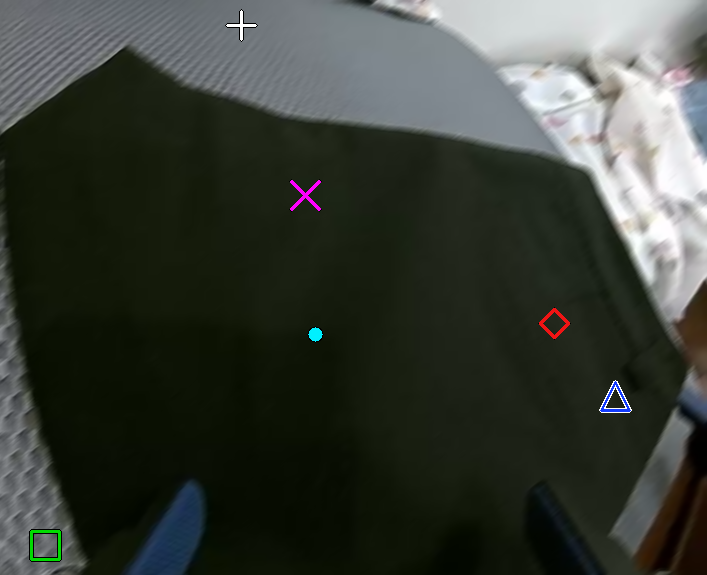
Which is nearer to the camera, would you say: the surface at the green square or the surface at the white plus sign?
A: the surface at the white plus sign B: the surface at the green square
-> B
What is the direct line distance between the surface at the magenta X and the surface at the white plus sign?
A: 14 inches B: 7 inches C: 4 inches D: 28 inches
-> B
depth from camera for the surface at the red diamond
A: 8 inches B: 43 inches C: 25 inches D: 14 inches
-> A
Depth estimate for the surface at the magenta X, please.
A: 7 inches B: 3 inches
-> A
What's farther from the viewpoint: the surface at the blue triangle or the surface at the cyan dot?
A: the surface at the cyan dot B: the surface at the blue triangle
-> B
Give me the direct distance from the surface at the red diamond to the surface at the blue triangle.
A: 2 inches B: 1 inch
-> A
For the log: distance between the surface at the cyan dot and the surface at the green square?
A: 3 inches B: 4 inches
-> B
